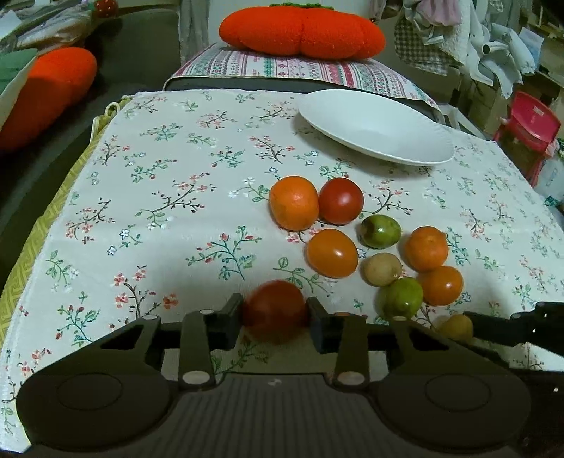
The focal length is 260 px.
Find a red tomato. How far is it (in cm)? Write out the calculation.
Pixel: (341, 199)
Opposite edges: (341, 177), (341, 224)
Span in pixels = 224 − 177 = 47 px
Real span ≈ 4.0 cm
Depth = focal length × real span / span in pixels = 260 × 4.0 / 47 = 22.1 cm
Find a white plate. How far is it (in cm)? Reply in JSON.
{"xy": [373, 124], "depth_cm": 34.4}
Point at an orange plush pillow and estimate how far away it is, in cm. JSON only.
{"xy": [328, 34], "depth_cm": 35.5}
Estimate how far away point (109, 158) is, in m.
0.257
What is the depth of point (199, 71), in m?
0.382
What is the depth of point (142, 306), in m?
0.158
